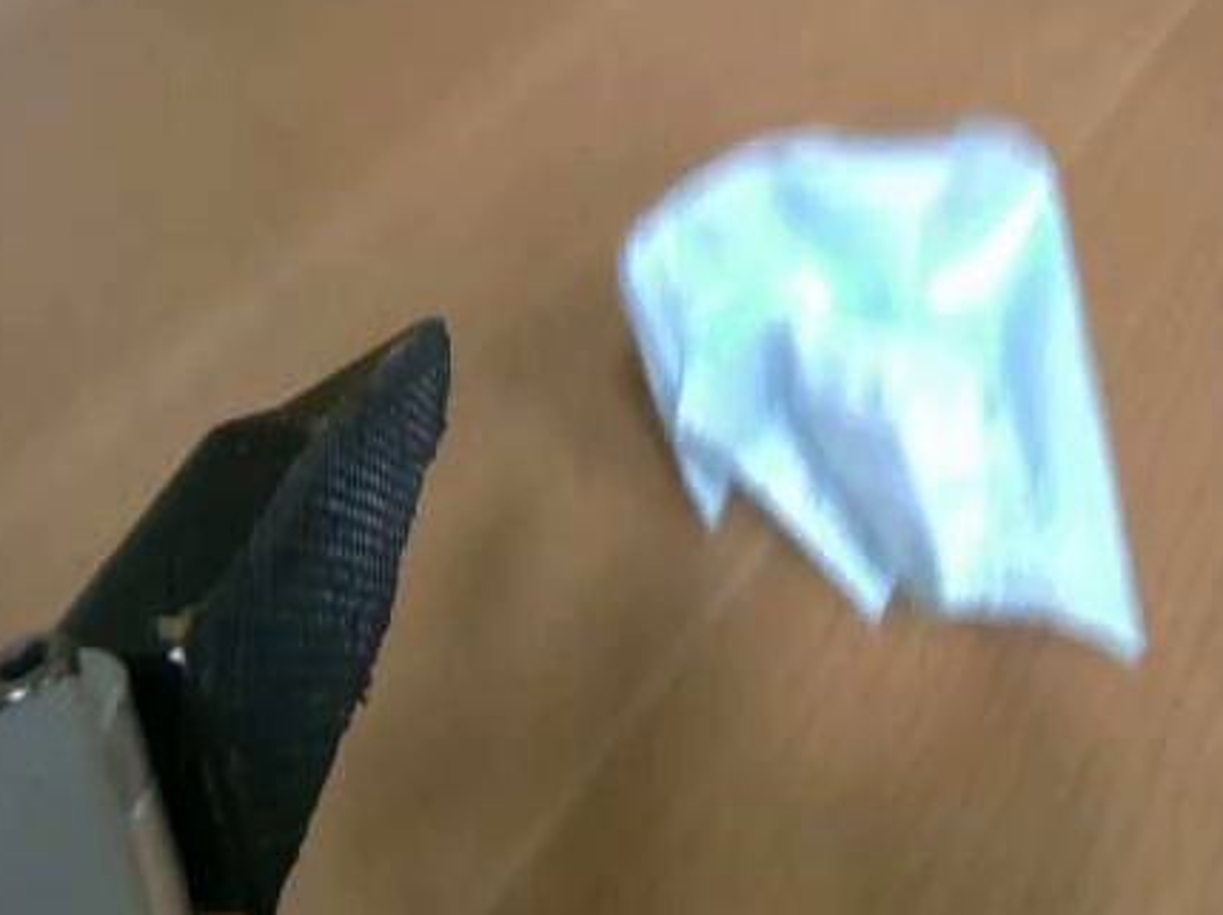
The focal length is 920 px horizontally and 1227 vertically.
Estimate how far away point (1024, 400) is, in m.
0.22
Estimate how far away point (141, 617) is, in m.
0.07
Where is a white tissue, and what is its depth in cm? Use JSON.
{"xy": [853, 306], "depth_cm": 21.0}
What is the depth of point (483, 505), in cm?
23.0
